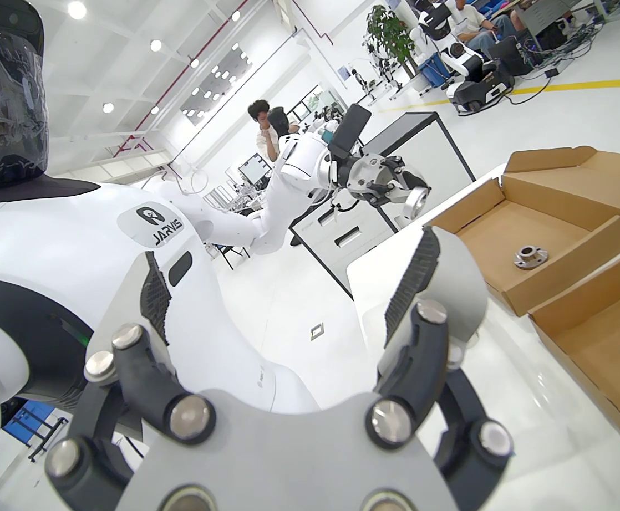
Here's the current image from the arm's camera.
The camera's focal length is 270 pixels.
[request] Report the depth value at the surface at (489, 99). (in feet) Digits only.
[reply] 10.3
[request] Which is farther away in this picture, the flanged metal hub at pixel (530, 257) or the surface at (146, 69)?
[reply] surface at (146, 69)
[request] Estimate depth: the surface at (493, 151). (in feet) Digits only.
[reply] 7.6
